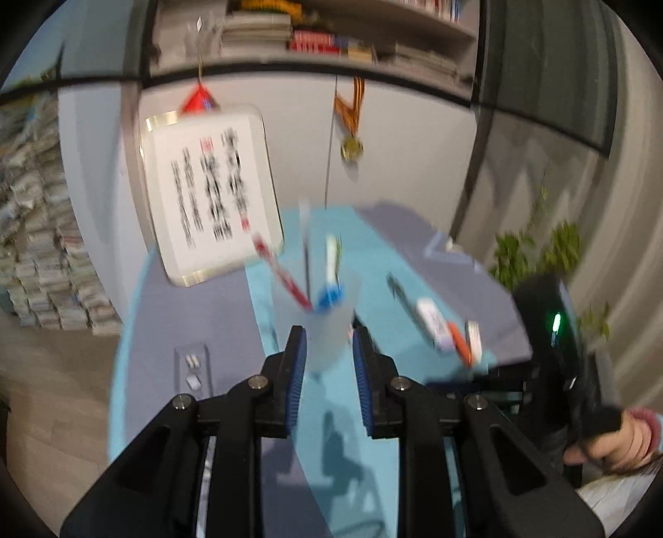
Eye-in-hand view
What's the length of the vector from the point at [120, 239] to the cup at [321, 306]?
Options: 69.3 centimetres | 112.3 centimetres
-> 69.3 centimetres
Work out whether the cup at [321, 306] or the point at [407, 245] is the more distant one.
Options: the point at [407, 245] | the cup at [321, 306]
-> the point at [407, 245]
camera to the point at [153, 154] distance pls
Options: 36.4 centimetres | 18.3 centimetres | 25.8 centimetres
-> 25.8 centimetres
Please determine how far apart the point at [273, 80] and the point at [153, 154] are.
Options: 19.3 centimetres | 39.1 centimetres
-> 39.1 centimetres
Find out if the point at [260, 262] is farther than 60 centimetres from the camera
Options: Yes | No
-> No
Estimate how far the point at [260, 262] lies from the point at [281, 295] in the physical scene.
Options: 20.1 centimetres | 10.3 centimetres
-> 20.1 centimetres
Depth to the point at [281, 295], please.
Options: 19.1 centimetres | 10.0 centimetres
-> 19.1 centimetres
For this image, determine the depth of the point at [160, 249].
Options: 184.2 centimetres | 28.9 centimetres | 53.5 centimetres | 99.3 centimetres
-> 28.9 centimetres
